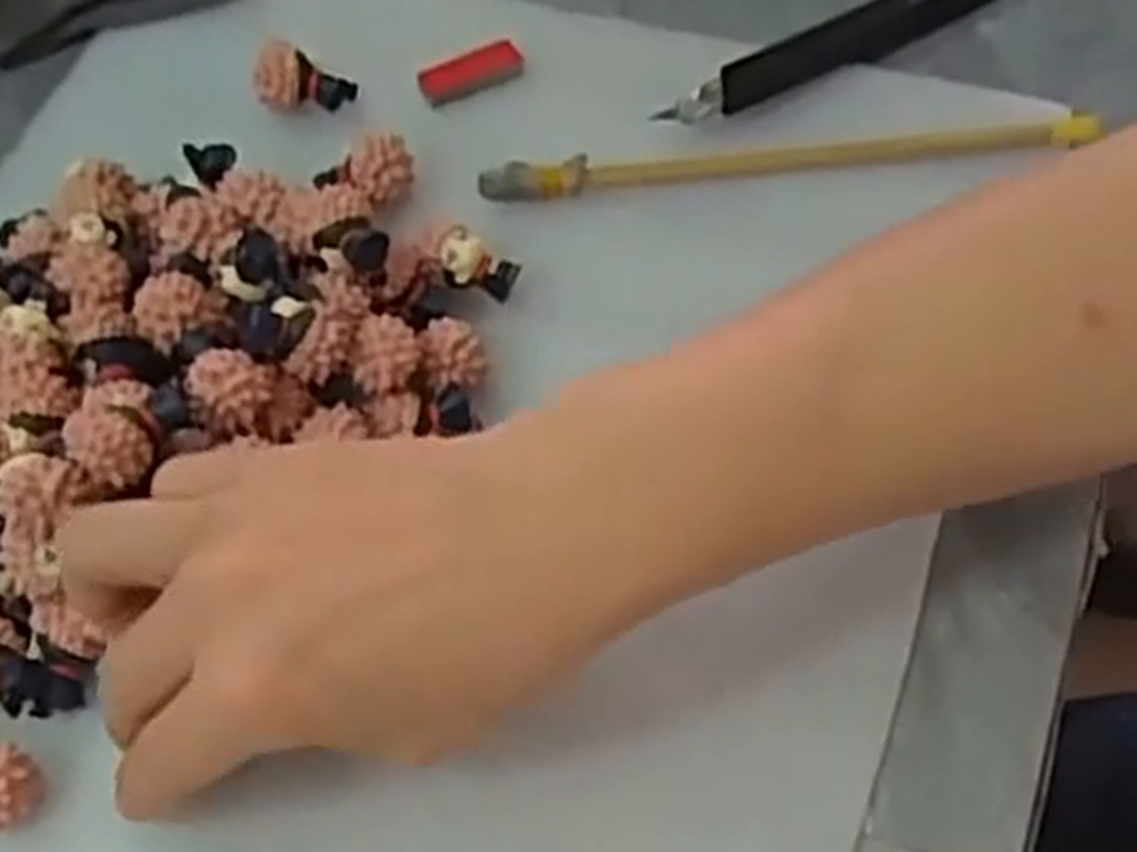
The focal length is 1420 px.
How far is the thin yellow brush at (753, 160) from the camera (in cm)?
42.0
